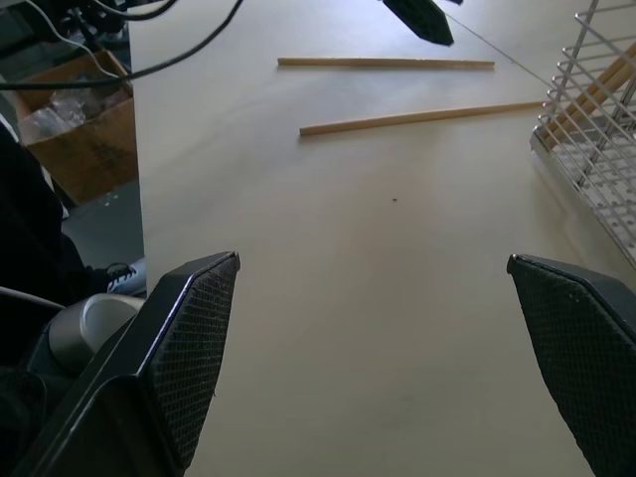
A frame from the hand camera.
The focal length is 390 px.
point 289,126-point 534,197 closer to camera: Point 534,197
camera proximity point 154,115 vs point 560,97: Point 560,97
nearest pick (point 216,337, point 370,66): Point 216,337
point 490,107 z-depth: 36.3 centimeters
